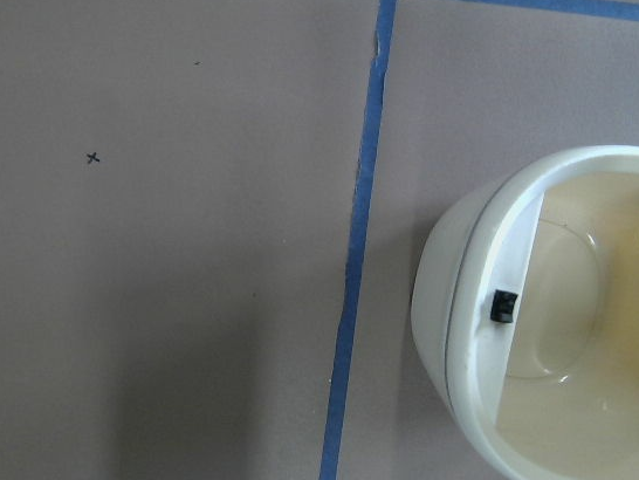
- point (514,225) distance to camera: 198 mm
- estimated 3D distance, point (108,420) to point (126,2): 258 mm
- estimated depth of point (108,420): 335 mm
